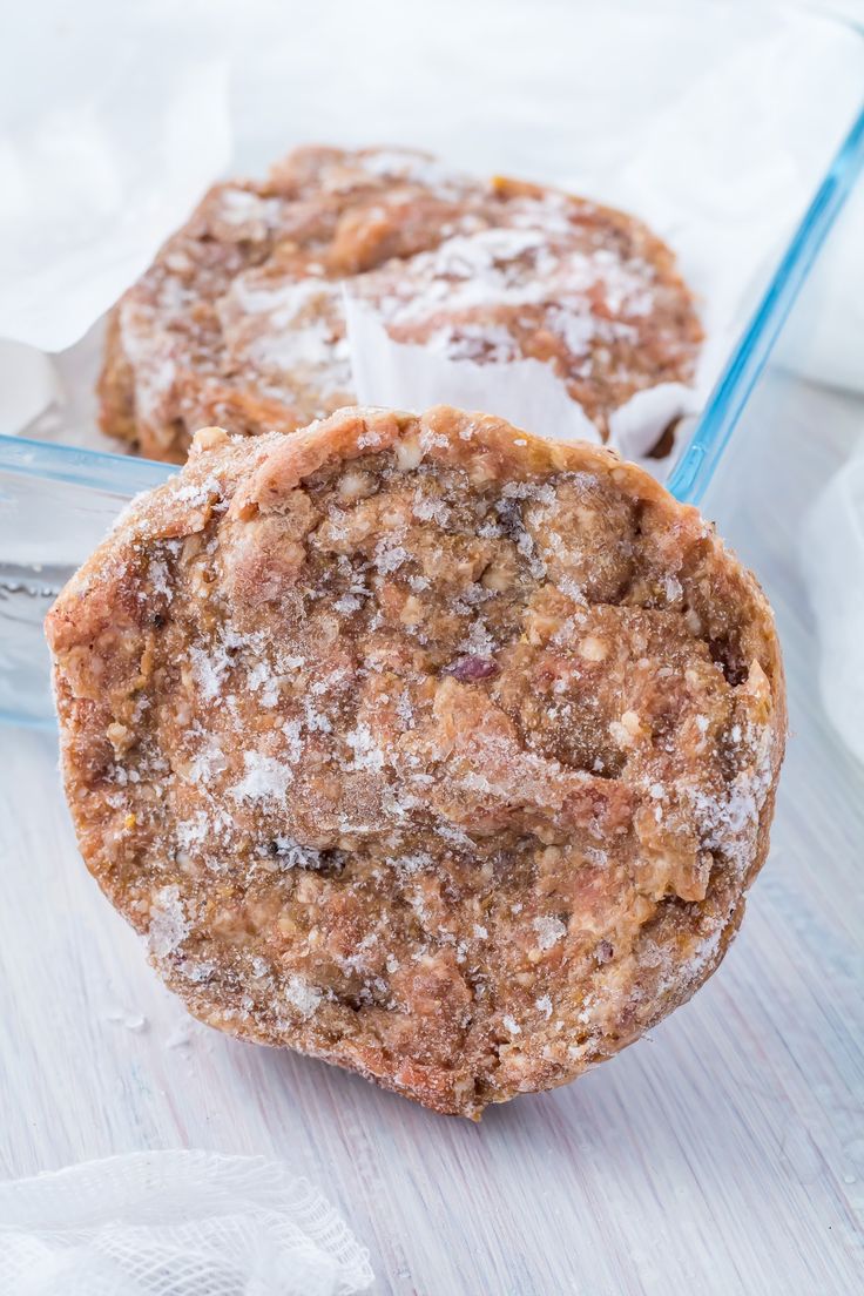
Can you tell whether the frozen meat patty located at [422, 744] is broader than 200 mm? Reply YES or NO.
NO.
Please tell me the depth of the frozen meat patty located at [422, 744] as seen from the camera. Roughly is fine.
316 mm.
